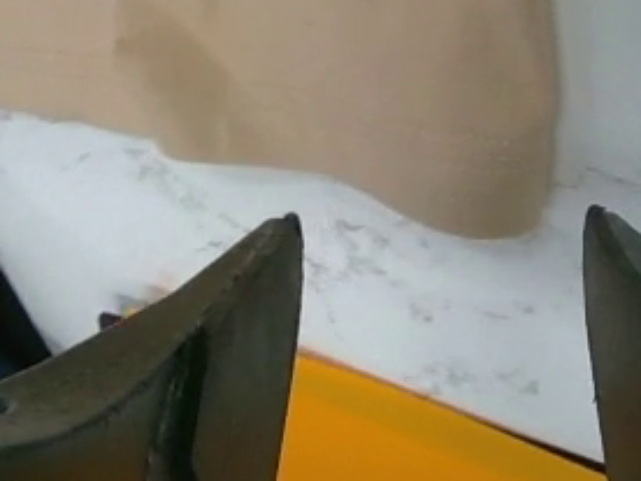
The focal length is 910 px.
1. which is nearer, the spot at (405, 8) or the spot at (200, 207)
spot at (405, 8)
2. State how much farther from the camera the spot at (38, 280) is than the spot at (219, 70). Report lengths in mm. Leave out the unit.
136
3. Give the 3D distance separating the spot at (465, 417) and the spot at (535, 354). Report lengths in mm. Leave out the unit.
35
4. Let me know the depth of the spot at (486, 333). Report lengths in mm. Leave out the unit.
234
5. Say how far the spot at (405, 8) is from the spot at (200, 207). Report lengths in mm. Leave out the unit.
114
6. How much distance lies between the spot at (486, 333) and the spot at (219, 70), point to point? Report lengths in mm. Leave out the unit.
100
7. Is the spot at (535, 354) less than 100 millimeters away from where the picture was taken? Reply YES or NO.
NO
